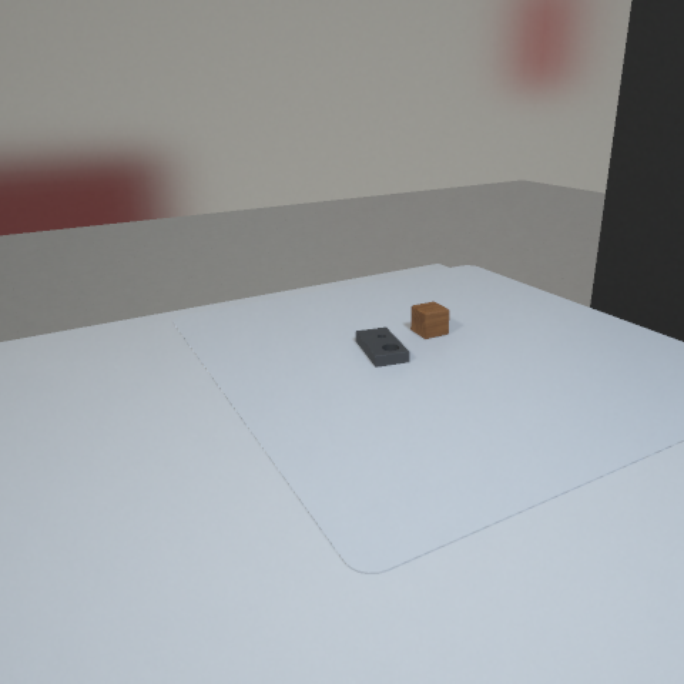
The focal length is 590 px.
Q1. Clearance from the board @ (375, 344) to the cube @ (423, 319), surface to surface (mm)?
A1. 29 millimetres.

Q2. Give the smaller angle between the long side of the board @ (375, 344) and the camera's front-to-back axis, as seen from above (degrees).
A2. 14°.

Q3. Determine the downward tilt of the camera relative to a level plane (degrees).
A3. 23°.

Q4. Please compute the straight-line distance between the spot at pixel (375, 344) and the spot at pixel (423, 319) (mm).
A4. 59 millimetres.

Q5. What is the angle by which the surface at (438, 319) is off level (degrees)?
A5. 89°.

